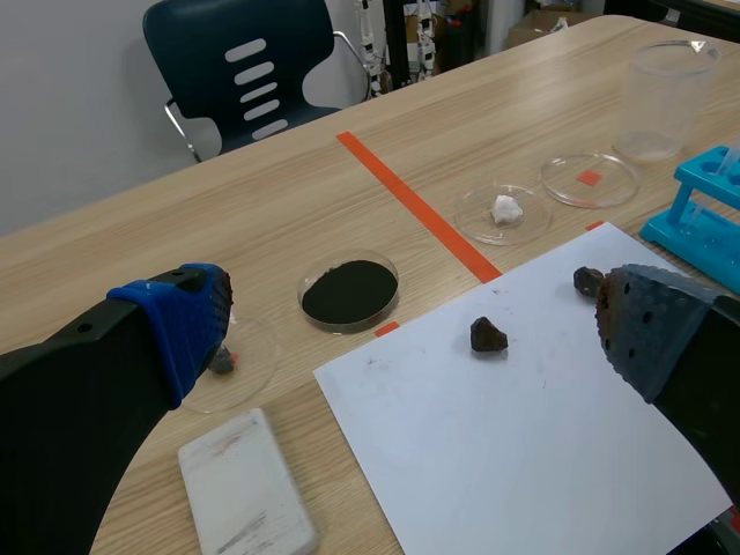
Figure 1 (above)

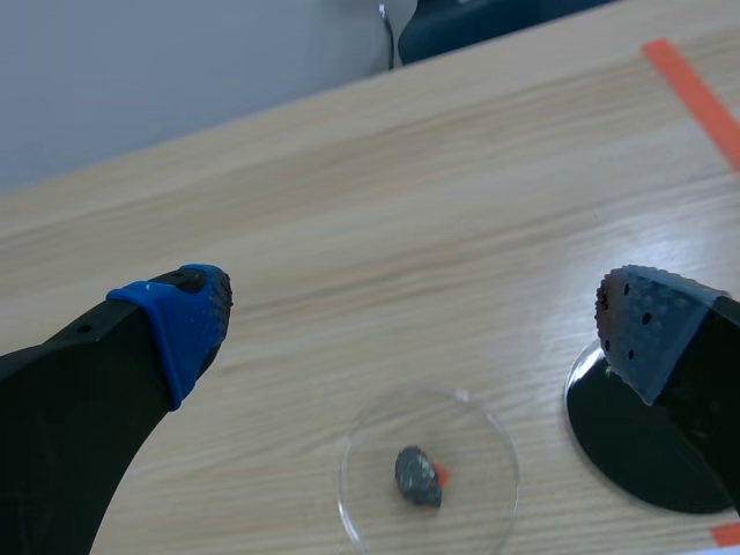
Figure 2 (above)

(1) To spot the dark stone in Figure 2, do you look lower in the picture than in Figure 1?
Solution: yes
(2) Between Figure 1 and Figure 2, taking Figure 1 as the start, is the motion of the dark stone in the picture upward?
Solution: no
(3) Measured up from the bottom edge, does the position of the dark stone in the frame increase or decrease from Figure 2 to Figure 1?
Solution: increase
